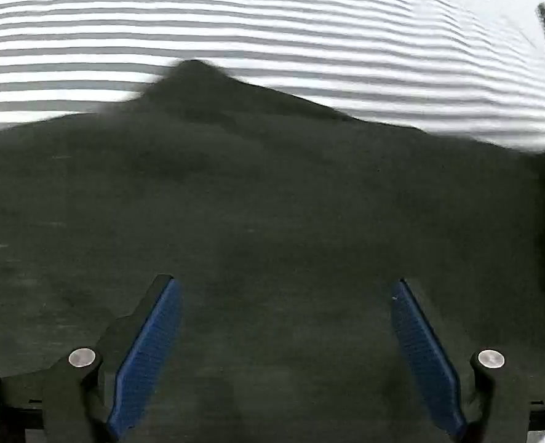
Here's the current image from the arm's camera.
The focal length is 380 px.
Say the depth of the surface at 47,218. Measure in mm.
174 mm.

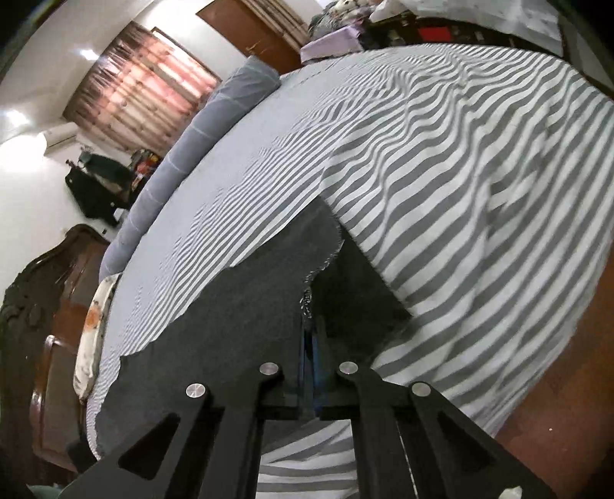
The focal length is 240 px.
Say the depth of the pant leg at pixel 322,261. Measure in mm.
201 mm.

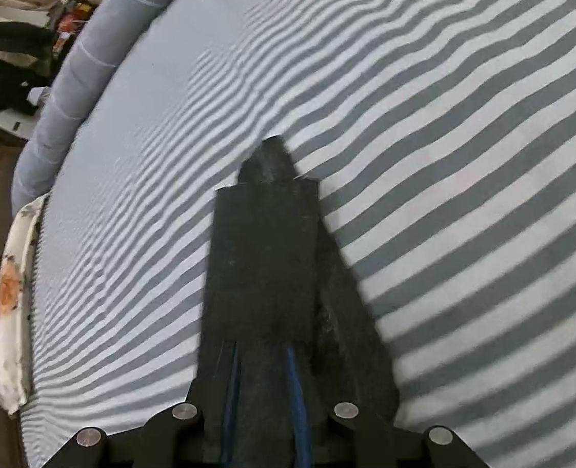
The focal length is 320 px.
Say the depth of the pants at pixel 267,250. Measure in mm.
156 mm.

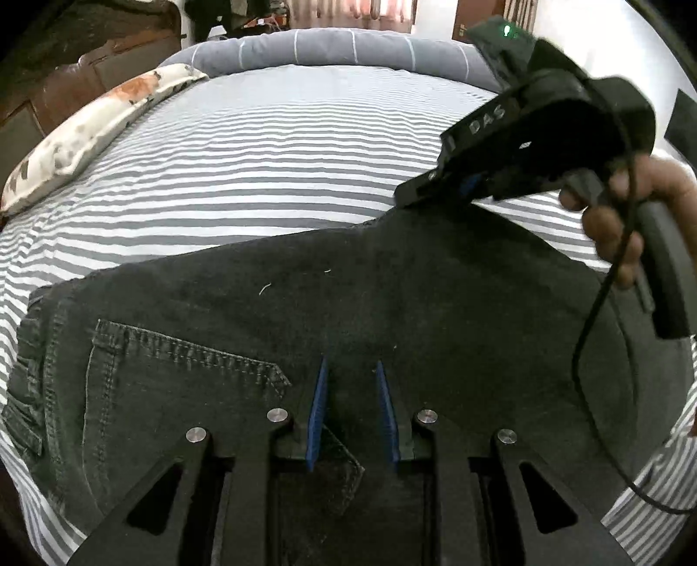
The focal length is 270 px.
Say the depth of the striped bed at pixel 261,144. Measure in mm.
248 mm.

